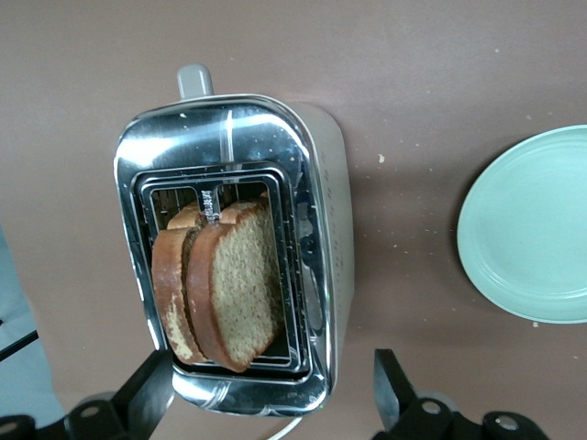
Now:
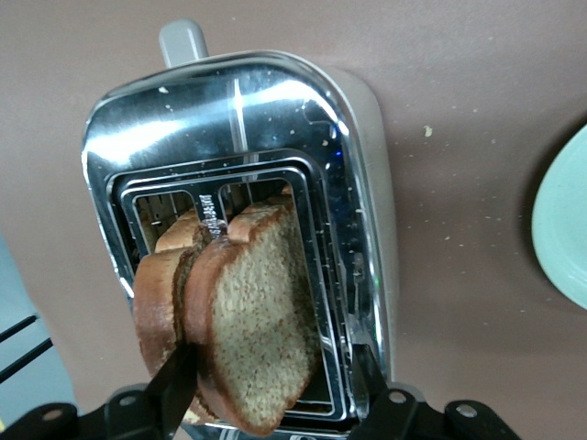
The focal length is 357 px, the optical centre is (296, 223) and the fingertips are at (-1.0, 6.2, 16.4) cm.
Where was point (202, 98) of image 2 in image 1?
[210, 123]
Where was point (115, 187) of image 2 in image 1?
[136, 182]
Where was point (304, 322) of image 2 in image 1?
[271, 294]
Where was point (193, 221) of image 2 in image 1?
[195, 210]
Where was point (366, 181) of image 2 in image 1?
[319, 186]
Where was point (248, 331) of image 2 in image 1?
[233, 288]
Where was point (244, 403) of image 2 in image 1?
[227, 341]
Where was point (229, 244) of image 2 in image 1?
[222, 224]
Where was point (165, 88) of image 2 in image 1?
[184, 114]
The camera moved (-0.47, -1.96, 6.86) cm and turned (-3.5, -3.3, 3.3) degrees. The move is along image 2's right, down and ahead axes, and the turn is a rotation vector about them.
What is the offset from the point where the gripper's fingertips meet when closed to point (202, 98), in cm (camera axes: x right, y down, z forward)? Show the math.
Same point in image 1: (210, 123)
Lens distortion: small
With the camera's turn undone = (210, 123) rotated by (3.5, 3.3, -3.3) degrees = (224, 105)
Shift in x = 224 - 202 = 22 px
Pixels from centre = 224 - 296 = -72 px
Depth = (focal length * move right - pixels from centre * move ahead) / shift = (357 * (-0.47) - (-72) * 6.86) / 22 = (-167.79 - (-493.92)) / 22 = 326.13 / 22 = 14.8 cm
Right of the camera = (x - centre x) * depth / focal length = (202 - 296) * 14.8 / 357 = -3.9 cm
Down from the camera = (y - centre y) * depth / focal length = (98 - 223) * 14.8 / 357 = -5.2 cm
Offset = (right, down, depth) - fingertips = (-3.9, -5.2, 14.8) - (-1.0, 6.2, 16.4) = (-2.9, -11.4, -1.6) cm
If I closed now, would that point be between the fingertips? no
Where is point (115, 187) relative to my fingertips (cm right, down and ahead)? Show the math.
Same point in image 1: (136, 182)
Lens distortion: small
With the camera's turn undone = (136, 182) rotated by (3.5, 3.3, -3.3) degrees = (156, 170)
Shift in x = 156 - 115 = 41 px
Pixels from centre = 156 - 296 = -140 px
Depth = (focal length * move right - pixels from centre * move ahead) / shift = (357 * (-0.47) - (-140) * 6.86) / 41 = (-167.79 - (-960.4)) / 41 = 792.61 / 41 = 19.3 cm
Right of the camera = (x - centre x) * depth / focal length = (115 - 296) * 19.3 / 357 = -9.8 cm
Down from the camera = (y - centre y) * depth / focal length = (187 - 223) * 19.3 / 357 = -1.9 cm
Offset = (right, down, depth) - fingertips = (-9.8, -1.9, 19.3) - (-1.0, 6.2, 16.4) = (-8.8, -8.1, 2.9) cm
If I closed now, would that point be between the fingertips? no
